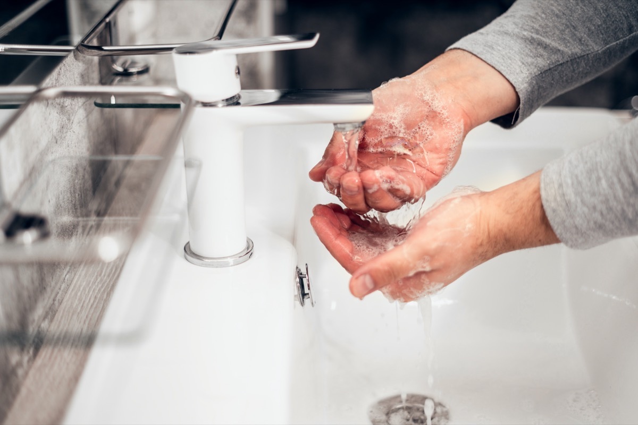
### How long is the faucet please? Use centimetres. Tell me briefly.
It comes to about 17.9 centimetres.

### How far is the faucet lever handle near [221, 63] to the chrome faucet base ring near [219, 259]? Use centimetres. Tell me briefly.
It comes to 17.2 centimetres.

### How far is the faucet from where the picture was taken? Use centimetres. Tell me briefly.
About 70.4 centimetres from the camera.

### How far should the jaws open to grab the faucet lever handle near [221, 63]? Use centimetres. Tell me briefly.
4.1 centimetres, roughly.

